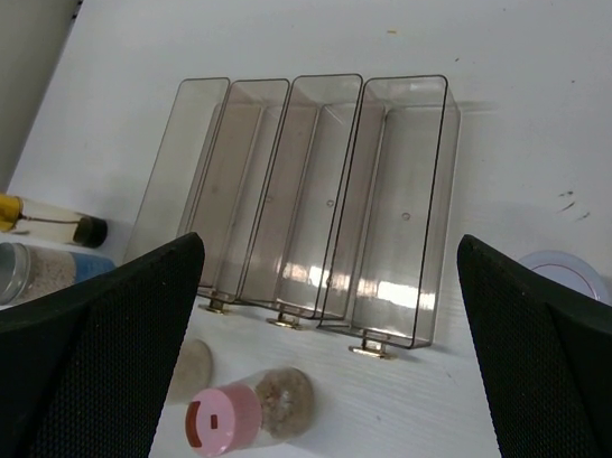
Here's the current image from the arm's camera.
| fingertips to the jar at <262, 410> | 255 mm |
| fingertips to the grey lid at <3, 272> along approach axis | 114 mm |
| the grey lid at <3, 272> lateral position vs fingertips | 311 mm to the left |
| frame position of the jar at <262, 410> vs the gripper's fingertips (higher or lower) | lower |
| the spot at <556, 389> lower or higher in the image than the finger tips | lower |
